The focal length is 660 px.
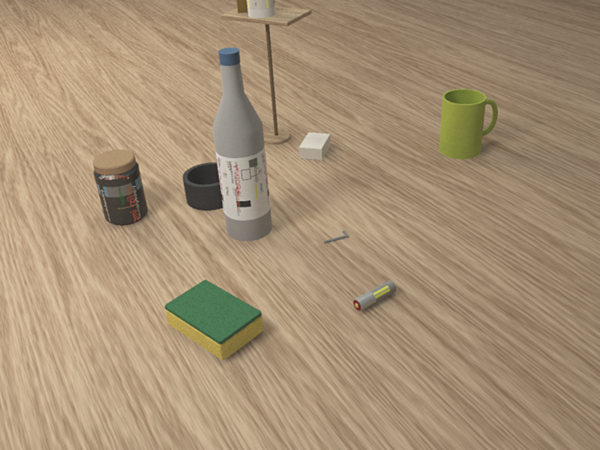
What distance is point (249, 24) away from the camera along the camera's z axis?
212.6 centimetres

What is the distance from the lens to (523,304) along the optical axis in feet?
2.941

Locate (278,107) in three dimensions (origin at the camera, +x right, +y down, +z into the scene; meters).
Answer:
(-0.050, -0.272, 1.527)

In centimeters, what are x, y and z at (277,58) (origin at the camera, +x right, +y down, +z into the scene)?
(-6.3, -46.0, 182.1)

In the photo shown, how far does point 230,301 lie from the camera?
88.3cm

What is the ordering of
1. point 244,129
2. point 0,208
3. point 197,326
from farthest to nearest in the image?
point 0,208
point 244,129
point 197,326

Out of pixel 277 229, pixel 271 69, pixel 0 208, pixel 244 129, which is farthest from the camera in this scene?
pixel 271 69

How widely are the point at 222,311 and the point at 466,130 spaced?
0.620 m

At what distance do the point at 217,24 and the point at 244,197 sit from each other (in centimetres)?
129.5

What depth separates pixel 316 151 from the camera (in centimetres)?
128.3

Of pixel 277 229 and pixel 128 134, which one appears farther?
pixel 128 134

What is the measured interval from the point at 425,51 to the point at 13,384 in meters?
1.382

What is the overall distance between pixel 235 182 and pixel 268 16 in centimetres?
38.3

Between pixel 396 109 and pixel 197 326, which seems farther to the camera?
pixel 396 109

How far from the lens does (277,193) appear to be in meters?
1.189

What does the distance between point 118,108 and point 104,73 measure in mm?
280

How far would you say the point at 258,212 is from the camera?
41.05 inches

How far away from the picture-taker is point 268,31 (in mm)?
1262

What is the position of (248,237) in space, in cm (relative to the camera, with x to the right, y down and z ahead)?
(-8.3, 2.0, 106.1)

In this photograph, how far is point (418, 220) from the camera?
1087 millimetres

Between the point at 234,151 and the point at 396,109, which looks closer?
the point at 234,151

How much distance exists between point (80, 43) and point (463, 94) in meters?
1.312

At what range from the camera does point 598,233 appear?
102.7 centimetres
